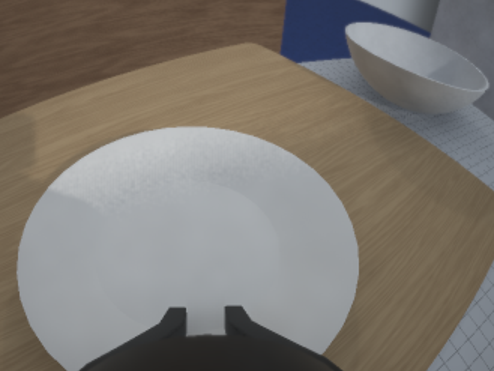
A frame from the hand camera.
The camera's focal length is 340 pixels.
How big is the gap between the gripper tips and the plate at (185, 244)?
4.7 centimetres

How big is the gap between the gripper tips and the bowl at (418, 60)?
39.8 centimetres

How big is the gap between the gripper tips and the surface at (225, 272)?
3.0 centimetres

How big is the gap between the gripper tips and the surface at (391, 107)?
28.8 centimetres

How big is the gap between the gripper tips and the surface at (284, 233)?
6.7 centimetres

